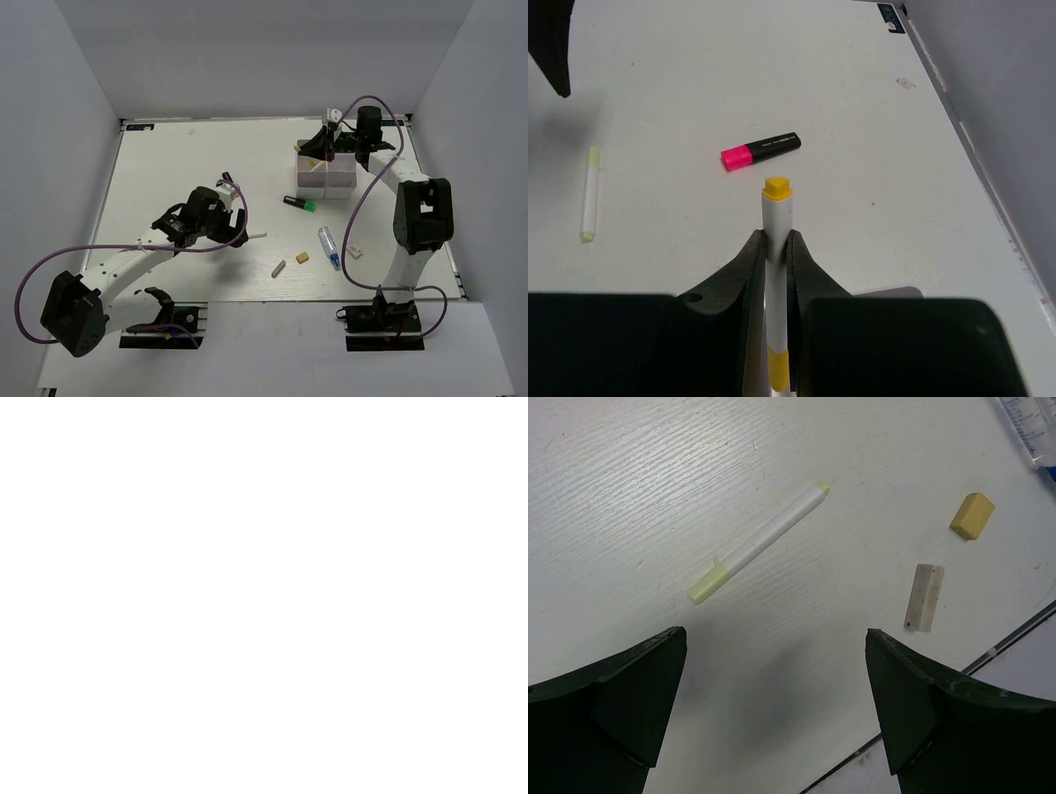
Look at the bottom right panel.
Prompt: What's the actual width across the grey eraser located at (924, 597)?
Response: 0.8 in

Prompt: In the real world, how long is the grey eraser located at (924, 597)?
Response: 2.1 in

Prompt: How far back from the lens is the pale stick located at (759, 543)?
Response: 9.0 in

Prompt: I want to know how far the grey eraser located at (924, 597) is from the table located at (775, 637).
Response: 4.8 in

